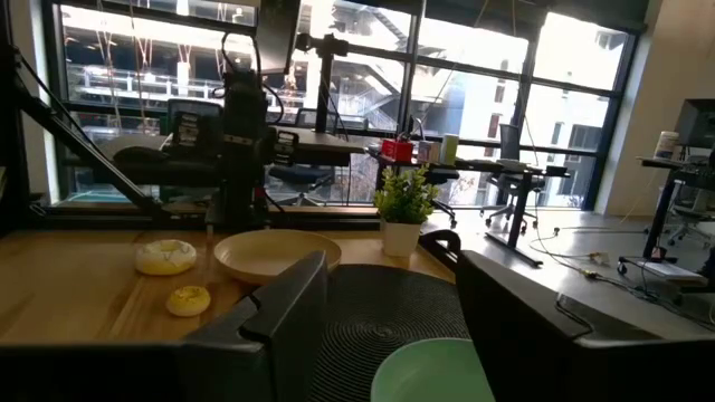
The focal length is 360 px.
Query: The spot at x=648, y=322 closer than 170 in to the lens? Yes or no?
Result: yes
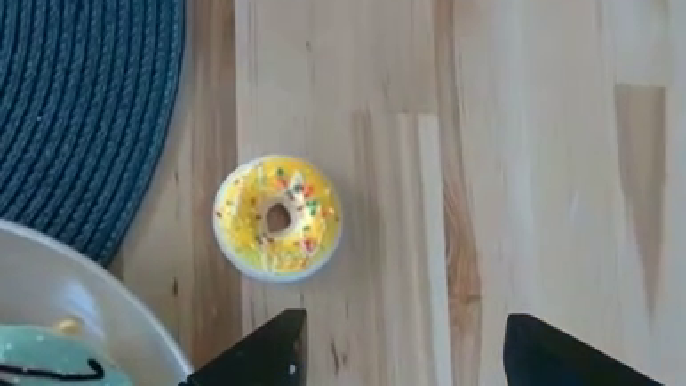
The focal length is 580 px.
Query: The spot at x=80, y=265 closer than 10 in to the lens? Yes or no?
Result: yes
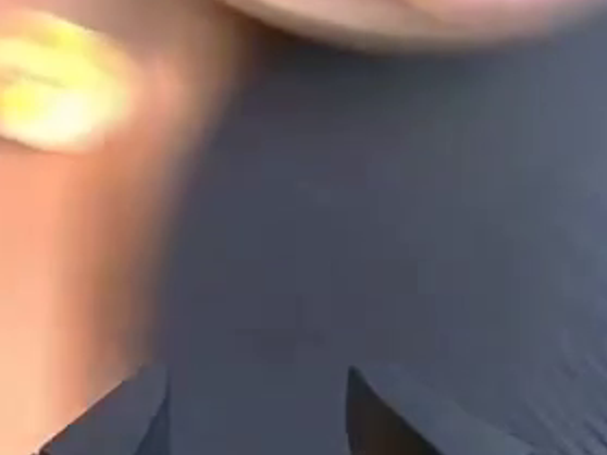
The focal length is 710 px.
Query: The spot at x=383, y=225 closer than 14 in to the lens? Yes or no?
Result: yes
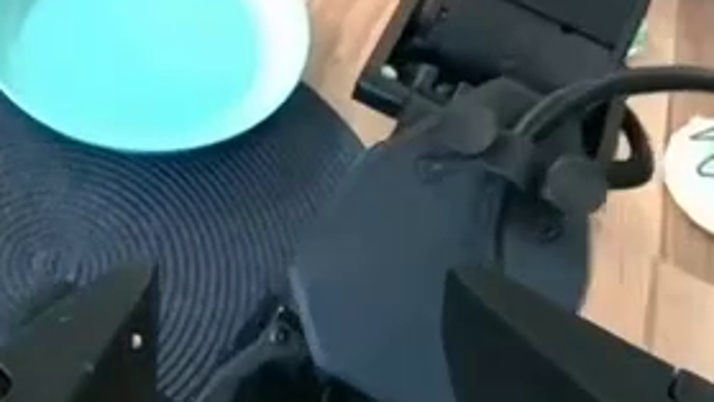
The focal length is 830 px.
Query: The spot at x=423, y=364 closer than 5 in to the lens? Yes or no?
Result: no
